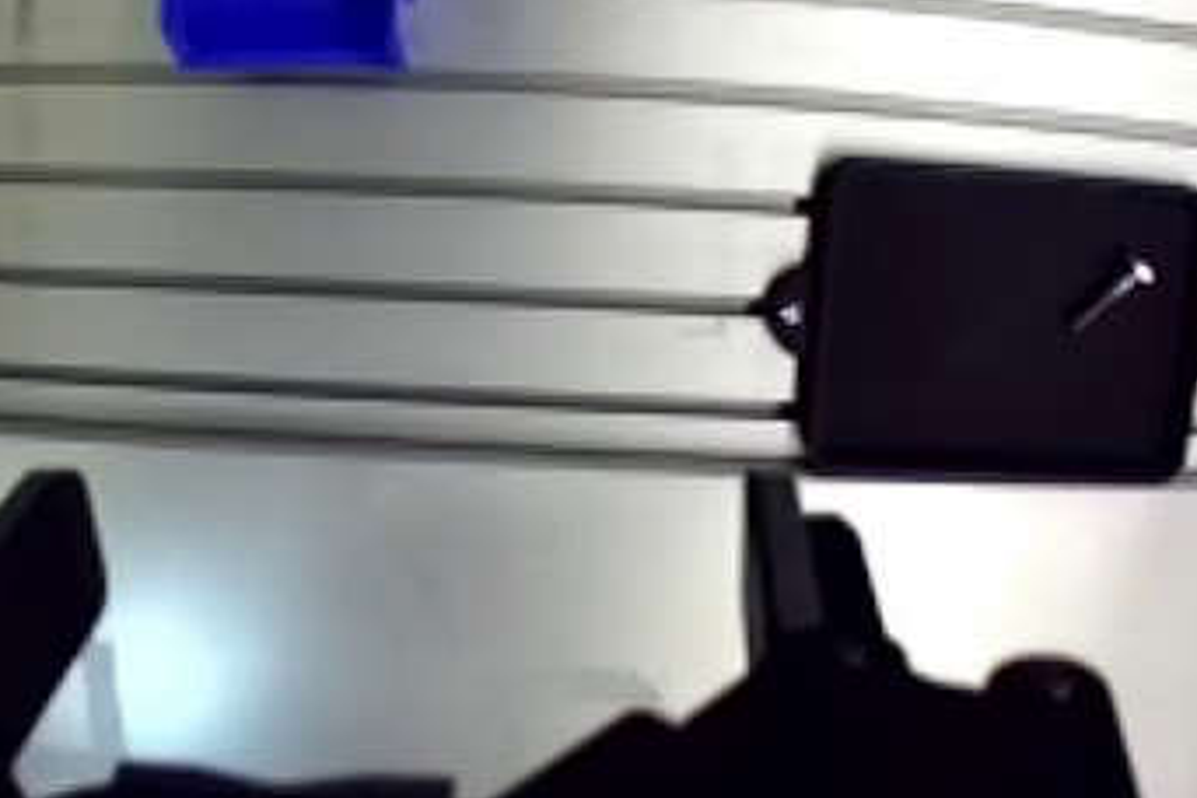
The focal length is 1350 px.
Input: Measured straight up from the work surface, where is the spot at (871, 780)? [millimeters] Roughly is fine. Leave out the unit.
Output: 512
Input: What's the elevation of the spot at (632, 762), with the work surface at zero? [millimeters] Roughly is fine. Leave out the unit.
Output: 527
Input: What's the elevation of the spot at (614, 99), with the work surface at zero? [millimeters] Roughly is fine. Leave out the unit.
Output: 0
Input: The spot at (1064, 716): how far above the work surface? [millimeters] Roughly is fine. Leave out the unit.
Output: 518
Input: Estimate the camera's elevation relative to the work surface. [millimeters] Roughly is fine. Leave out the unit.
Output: 620
